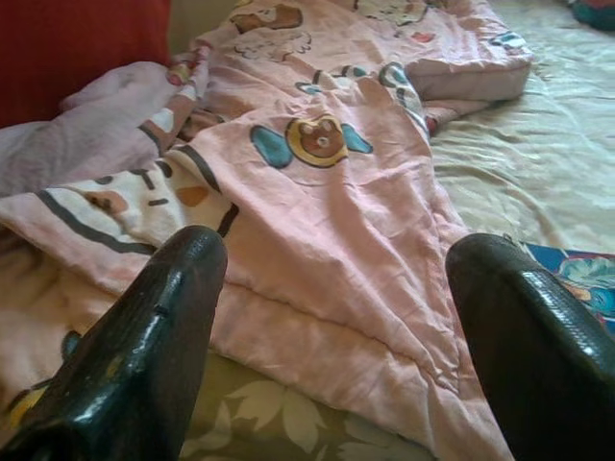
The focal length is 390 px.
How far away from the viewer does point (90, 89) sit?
17.91 inches

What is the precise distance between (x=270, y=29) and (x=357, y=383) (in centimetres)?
77.1

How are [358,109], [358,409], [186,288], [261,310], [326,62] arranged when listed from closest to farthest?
[186,288] → [358,409] → [261,310] → [358,109] → [326,62]

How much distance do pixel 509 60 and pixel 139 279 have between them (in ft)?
2.335

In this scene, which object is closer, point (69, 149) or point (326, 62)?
point (69, 149)

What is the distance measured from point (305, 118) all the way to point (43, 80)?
31.5 cm

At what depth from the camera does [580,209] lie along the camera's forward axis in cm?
44.4

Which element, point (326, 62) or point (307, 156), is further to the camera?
point (326, 62)

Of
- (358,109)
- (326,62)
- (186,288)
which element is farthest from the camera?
(326,62)

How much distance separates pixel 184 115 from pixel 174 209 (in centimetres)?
21.5

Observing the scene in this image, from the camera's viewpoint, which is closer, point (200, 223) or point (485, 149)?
point (200, 223)

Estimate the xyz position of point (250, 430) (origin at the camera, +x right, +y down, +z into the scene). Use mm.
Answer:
(-42, 153, 291)

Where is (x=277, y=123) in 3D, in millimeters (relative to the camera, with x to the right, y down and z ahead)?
(-31, -111, 410)

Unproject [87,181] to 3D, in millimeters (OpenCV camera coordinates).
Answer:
(-181, -39, 321)

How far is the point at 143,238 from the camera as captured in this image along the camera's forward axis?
0.307 metres

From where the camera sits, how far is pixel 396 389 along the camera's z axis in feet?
0.880

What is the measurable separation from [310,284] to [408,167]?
18.5 cm

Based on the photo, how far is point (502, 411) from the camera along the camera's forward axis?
0.078 m

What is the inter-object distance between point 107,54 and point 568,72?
84.0cm

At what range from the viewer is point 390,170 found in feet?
1.344

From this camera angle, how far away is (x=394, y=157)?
426 mm

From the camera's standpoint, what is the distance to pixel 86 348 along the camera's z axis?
6.0 centimetres

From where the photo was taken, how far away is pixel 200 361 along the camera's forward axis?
0.085 meters
